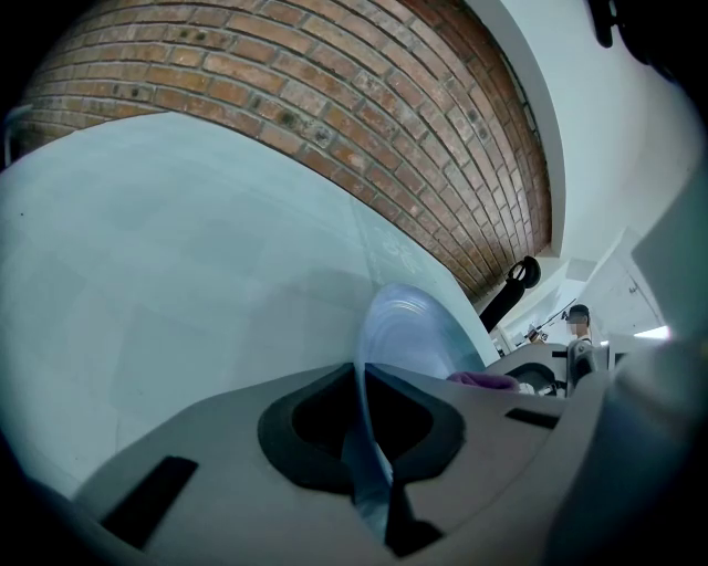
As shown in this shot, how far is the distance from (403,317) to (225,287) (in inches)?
6.64

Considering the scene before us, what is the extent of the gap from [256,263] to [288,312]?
0.05 meters

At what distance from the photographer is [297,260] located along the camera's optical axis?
16.0cm

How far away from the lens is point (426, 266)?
0.47m

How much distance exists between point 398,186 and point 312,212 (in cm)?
35.3

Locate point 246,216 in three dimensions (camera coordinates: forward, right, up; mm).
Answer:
(150, -114, 69)

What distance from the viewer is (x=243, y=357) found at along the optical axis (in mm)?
83

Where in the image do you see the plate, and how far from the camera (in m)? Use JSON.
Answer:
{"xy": [415, 331], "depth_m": 0.186}

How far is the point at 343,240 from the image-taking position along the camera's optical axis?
247mm

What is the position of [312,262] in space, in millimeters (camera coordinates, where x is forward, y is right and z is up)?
(173, -46, 20)

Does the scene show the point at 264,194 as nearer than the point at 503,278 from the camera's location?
Yes

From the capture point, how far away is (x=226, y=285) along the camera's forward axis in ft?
0.33

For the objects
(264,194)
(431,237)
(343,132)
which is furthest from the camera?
(431,237)

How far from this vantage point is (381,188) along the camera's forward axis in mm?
462

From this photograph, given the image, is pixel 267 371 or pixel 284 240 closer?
pixel 267 371

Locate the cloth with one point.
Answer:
[481, 379]

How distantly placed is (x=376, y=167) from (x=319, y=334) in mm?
473

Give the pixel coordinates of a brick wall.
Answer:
[333, 100]

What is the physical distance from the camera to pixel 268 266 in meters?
0.13

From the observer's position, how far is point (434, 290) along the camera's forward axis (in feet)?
1.27
